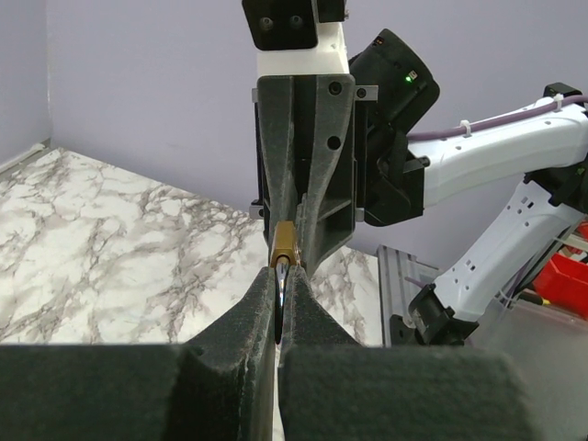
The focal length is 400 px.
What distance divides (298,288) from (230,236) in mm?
652

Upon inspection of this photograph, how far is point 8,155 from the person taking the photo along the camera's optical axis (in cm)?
74.7

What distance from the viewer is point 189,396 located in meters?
0.037

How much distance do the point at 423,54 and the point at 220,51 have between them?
0.354 m

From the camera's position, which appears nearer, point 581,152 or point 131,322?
point 581,152

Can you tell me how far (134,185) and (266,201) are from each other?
0.626 metres

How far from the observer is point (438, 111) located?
28.08 inches

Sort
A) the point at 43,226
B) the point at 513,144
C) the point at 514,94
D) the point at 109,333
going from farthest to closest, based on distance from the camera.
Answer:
the point at 514,94 > the point at 43,226 > the point at 109,333 > the point at 513,144

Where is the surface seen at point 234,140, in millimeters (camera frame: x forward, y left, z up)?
(801, 118, 160)

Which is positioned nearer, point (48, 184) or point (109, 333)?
point (109, 333)

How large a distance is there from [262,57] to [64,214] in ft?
1.839

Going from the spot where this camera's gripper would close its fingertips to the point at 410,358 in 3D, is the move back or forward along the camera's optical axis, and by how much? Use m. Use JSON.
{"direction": "back", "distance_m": 0.116}

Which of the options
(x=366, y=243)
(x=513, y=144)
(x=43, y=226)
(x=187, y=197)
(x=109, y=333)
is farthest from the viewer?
(x=366, y=243)

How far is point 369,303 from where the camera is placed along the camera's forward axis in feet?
2.371

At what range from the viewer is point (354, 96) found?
0.237 m

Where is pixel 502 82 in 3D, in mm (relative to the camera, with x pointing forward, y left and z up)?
(673, -357, 237)

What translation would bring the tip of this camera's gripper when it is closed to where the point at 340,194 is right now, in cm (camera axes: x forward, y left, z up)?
(10.2, -3.3, 3.7)

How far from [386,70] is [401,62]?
13mm

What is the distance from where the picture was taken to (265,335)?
0.279ft

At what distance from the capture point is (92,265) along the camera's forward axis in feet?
1.966

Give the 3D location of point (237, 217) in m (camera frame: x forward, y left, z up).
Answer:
(0.817, 0.115, 0.006)

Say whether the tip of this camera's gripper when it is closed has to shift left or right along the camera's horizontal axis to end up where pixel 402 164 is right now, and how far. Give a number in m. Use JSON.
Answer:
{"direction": "right", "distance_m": 0.100}

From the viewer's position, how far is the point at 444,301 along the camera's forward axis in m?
0.538

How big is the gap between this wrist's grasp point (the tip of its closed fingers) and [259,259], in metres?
0.585

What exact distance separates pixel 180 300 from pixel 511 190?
64.9 cm

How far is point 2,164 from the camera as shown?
724 millimetres

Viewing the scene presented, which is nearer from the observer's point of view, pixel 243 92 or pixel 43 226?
pixel 43 226
